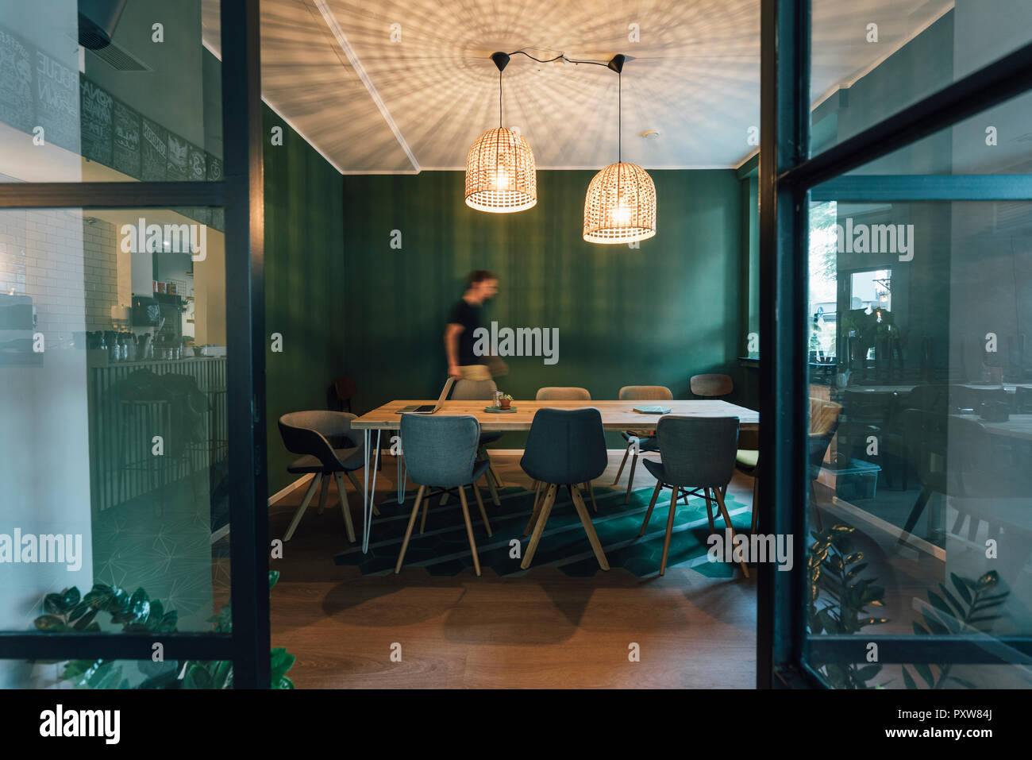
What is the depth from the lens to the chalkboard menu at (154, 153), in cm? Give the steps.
Opposite edges: (151, 119), (151, 180)
Real size parallel to the image plane ~ 16.5 cm
Size in pixels = 180 - 119 = 61 px
Focal length ~ 470 px
Depth = focal length * real size / size in pixels = 470 * 16.5 / 61 = 127.1 cm
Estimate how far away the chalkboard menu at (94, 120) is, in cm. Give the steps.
Opposite edges: (96, 83), (97, 162)
Real size parallel to the image plane ~ 22.8 cm
Size in pixels = sqrt((97 - 96)**2 + (162 - 83)**2) = 79 px
Depth = focal length * real size / size in pixels = 470 * 22.8 / 79 = 135.6 cm
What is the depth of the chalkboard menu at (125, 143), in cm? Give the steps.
Opposite edges: (127, 106), (126, 174)
Real size parallel to the image plane ~ 19.3 cm
Size in pixels = sqrt((127 - 126)**2 + (174 - 106)**2) = 68 px
Depth = focal length * real size / size in pixels = 470 * 19.3 / 68 = 133.4 cm
